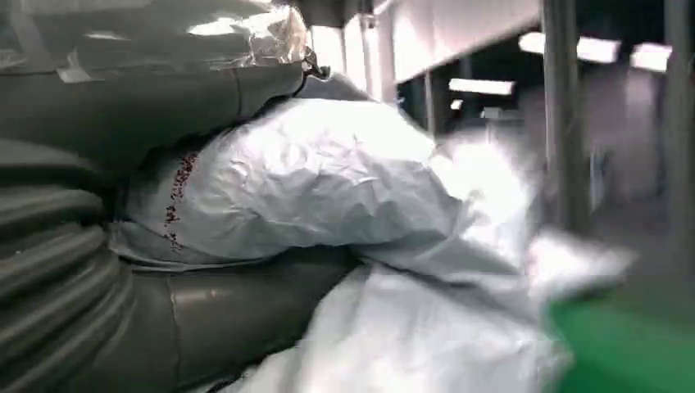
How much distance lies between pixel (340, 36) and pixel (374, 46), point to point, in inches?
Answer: roughly 7.4 in
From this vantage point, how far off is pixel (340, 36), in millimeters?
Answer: roughly 1865 mm
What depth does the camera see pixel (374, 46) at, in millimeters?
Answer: roughly 1851 mm
